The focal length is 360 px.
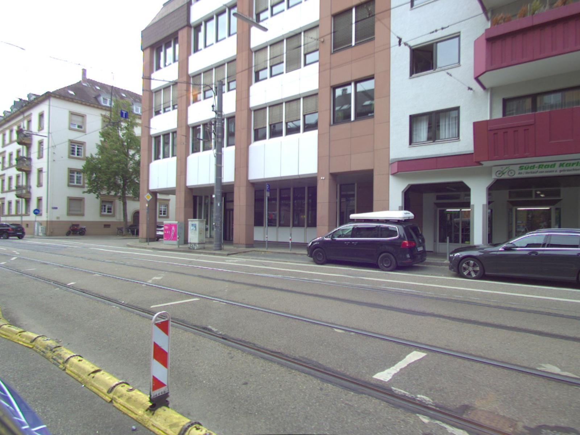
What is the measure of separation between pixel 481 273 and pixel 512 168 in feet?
13.9

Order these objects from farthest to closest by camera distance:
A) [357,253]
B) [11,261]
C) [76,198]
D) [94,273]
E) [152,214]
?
[76,198] > [152,214] > [11,261] > [357,253] > [94,273]

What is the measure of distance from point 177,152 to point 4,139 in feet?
142

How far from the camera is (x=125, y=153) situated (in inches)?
1605

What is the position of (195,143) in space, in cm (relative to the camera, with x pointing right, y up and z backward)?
(-664, 512, -2571)

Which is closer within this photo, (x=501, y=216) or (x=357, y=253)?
(x=357, y=253)

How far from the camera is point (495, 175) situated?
41.1 ft

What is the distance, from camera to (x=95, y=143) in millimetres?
43463

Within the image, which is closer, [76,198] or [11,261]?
[11,261]

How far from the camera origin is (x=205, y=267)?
1264 centimetres

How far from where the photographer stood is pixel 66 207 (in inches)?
1619

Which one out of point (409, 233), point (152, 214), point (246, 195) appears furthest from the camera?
point (152, 214)

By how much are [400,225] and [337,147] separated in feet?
19.0

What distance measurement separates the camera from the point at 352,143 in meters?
16.3

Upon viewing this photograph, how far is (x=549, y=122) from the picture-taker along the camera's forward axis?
1046cm

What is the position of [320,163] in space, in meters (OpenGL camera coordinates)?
(1.50, 2.52, -17.37)

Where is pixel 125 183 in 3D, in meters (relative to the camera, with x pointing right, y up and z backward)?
(-18.54, 3.74, -41.17)

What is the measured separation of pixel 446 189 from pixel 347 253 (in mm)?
7226

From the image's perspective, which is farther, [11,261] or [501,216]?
[501,216]

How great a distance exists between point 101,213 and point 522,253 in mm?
44936

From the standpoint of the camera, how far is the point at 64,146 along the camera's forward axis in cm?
4092

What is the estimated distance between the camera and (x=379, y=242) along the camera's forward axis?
12.6 metres

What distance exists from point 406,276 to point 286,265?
16.5 ft
